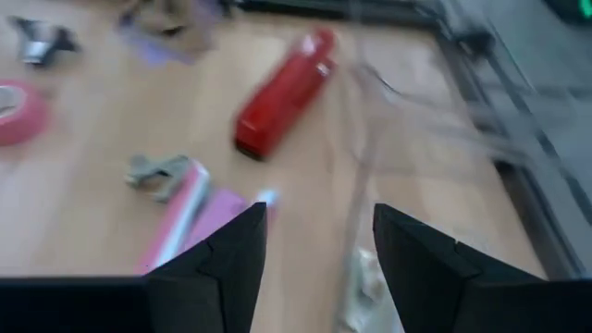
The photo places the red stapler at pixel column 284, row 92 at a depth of 11 in.
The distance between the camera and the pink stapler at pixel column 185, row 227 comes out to 9 in.
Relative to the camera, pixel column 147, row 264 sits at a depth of 8 in.
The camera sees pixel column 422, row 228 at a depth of 3 in.
